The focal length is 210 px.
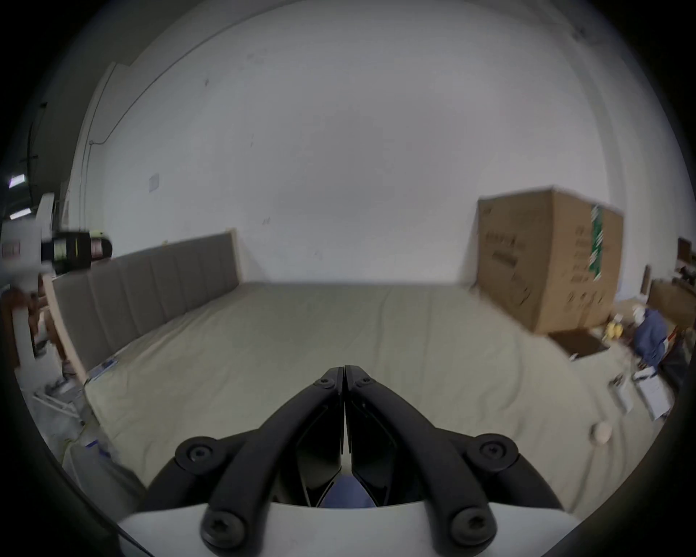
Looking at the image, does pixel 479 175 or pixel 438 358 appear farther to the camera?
pixel 479 175

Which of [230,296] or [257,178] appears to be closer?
[230,296]

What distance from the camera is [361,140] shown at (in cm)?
97.2

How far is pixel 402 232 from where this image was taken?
3.526 feet

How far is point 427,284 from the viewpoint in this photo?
1104 mm

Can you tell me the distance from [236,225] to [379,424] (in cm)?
151.0

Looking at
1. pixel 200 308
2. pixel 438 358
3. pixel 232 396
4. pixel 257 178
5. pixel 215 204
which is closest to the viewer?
pixel 232 396

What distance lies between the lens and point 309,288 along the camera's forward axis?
112.2 cm

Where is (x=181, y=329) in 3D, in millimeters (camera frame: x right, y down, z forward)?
(-679, 205, 644)

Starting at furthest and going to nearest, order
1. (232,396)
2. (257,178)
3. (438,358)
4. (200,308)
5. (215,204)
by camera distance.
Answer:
(215,204)
(257,178)
(200,308)
(438,358)
(232,396)

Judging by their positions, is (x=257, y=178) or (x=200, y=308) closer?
(x=200, y=308)

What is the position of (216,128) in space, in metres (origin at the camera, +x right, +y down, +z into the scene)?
(-1.016, -1.156, 1.089)

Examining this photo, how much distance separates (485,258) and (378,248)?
608 mm

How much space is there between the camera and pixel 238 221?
1.26m

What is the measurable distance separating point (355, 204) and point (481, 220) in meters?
0.71

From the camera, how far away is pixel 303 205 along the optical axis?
1144 millimetres

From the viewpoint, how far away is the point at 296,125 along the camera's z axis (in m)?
1.01

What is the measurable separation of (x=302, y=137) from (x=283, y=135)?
0.14 m

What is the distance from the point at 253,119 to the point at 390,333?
5.043 feet

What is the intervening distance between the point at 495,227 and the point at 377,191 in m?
0.66

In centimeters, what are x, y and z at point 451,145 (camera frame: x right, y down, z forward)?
(55.8, -72.1, 87.5)

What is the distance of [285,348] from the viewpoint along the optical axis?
568mm

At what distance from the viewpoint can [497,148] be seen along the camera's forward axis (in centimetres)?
80.2
